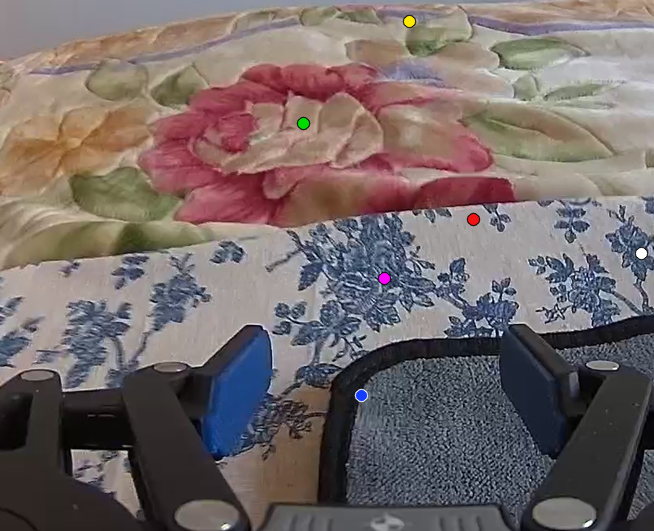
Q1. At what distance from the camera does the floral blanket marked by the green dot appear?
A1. Approx. 45.8 cm

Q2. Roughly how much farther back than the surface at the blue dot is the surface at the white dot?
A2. Approx. 6.1 cm

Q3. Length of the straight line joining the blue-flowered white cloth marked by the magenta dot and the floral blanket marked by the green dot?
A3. Approx. 22.4 cm

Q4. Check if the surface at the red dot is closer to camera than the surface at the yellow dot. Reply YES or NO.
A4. YES

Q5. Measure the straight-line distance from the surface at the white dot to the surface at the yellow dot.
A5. Approx. 41.8 cm

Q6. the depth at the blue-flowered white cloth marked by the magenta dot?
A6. Approx. 27.1 cm

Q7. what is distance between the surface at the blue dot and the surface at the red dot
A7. Approx. 12.7 cm

